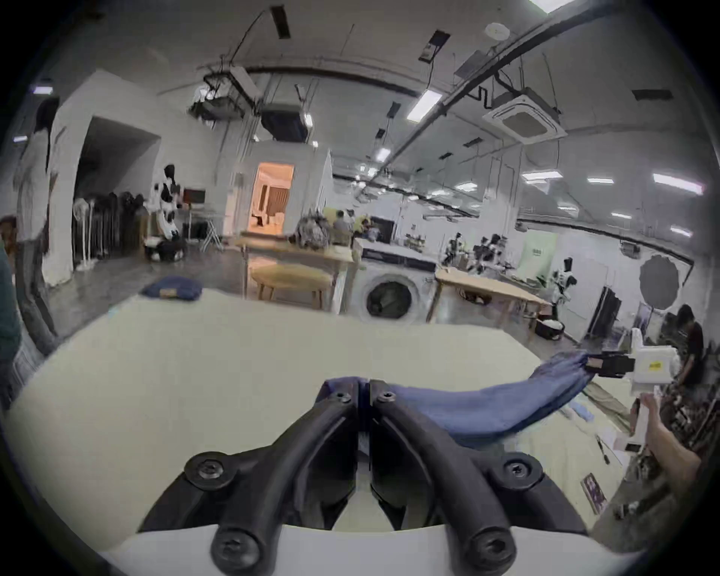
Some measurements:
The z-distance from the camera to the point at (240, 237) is 1.48 metres.
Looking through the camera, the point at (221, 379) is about 0.42 metres away.
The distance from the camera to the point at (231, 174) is 4.50 metres.
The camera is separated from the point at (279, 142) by 5.09 metres.
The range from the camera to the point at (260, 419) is 0.36 metres.
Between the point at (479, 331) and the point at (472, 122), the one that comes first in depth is the point at (479, 331).
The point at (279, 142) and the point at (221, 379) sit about 6.85 metres from each other.
